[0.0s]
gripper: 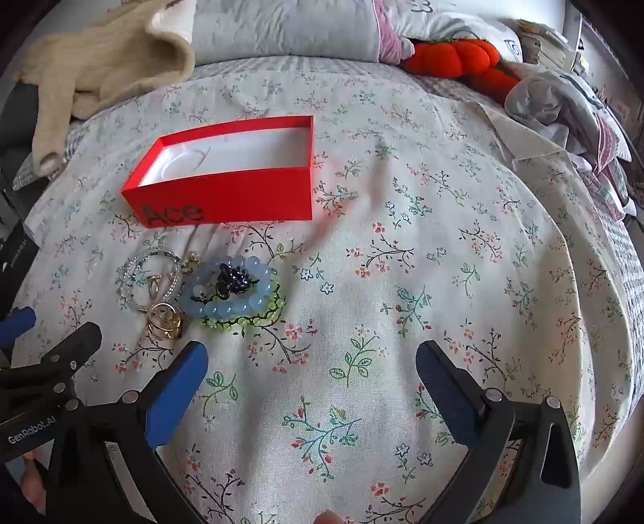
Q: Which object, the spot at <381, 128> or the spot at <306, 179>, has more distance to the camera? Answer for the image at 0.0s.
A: The spot at <381, 128>.
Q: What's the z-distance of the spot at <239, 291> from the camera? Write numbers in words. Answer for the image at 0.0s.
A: One hundred sixty-seven millimetres.
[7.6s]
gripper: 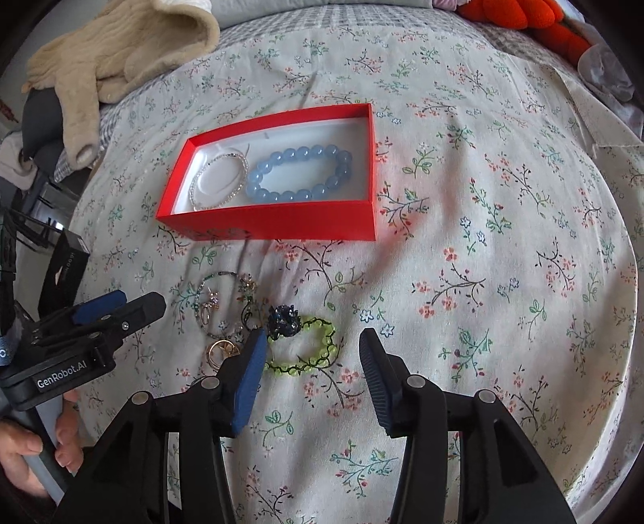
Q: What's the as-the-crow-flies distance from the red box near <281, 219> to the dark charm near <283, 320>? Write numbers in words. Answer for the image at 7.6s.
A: Sixty-eight millimetres.
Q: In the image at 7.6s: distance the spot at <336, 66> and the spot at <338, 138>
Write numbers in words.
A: Two hundred thirty-seven millimetres.
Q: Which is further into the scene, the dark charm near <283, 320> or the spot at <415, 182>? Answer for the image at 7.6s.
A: The spot at <415, 182>.
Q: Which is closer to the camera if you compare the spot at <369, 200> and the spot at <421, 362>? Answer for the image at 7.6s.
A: The spot at <369, 200>.
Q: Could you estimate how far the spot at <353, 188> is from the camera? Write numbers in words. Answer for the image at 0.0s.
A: Two hundred forty millimetres.
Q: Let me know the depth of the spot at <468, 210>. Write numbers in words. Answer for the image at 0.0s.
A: Two hundred thirty millimetres.
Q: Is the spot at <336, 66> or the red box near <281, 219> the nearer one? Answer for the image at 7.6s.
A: The red box near <281, 219>.
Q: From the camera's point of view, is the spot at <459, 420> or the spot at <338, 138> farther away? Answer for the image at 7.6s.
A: The spot at <338, 138>.
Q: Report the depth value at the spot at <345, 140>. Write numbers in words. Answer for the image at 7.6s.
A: One hundred sixty-five millimetres.
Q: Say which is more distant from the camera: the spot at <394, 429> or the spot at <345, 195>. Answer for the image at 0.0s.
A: The spot at <345, 195>.
